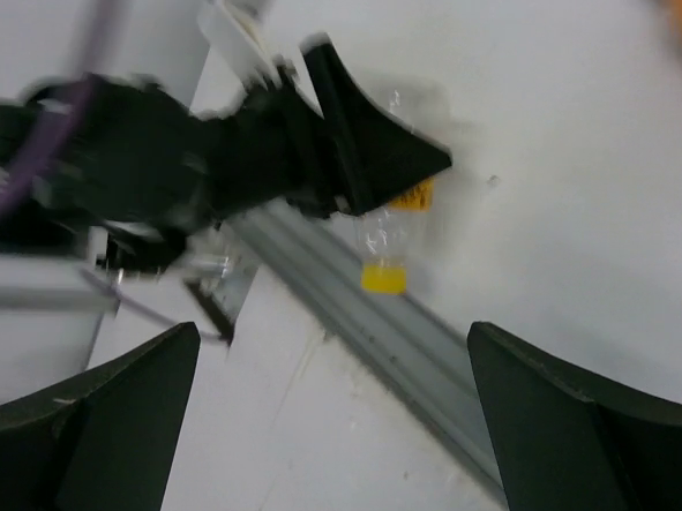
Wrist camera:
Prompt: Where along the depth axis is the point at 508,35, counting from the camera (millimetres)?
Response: Around 357 millimetres.

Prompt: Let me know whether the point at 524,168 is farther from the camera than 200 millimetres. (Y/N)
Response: Y.

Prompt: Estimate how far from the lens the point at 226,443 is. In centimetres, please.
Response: Around 55.7 centimetres.

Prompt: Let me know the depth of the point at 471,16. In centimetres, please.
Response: Around 38.3 centimetres.

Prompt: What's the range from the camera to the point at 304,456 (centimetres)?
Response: Around 45.8 centimetres.

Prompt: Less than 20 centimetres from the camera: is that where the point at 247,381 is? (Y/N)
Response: N.

